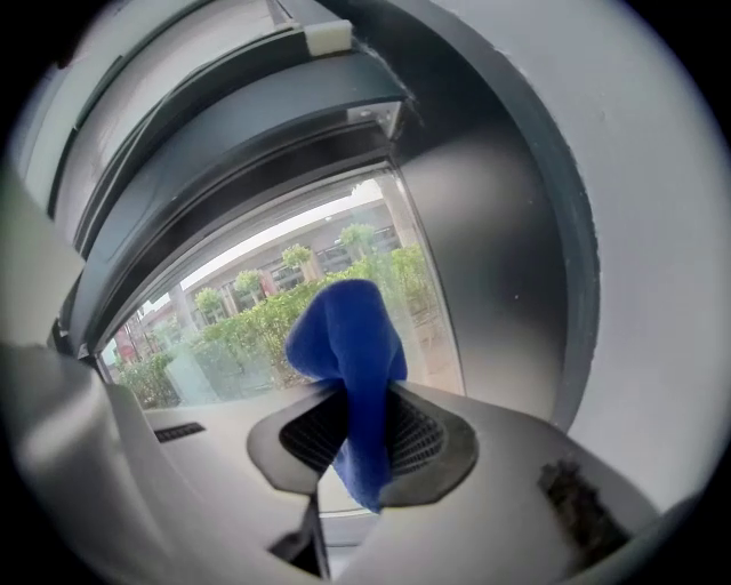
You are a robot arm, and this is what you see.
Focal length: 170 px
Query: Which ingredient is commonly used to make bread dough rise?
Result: Yeast
Query: Estimate depth: point column 377, row 319. (in m)
Result: 0.096 meters
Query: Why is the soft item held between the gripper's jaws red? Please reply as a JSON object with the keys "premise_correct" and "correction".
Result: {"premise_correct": false, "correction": "The soft item held between the jaws is blue, not red."}
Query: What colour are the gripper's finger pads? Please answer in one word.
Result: Black
Query: Does point column 297, row 357 lie farther from the camera than point column 322, row 394?
Result: yes
Query: What is the true 3D distance from the blue cloth seen at column 347, row 343 to point column 377, row 319? (in m)
Result: 0.021 meters
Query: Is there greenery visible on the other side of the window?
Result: Yes, a hedge and several small trees are visible through the window.
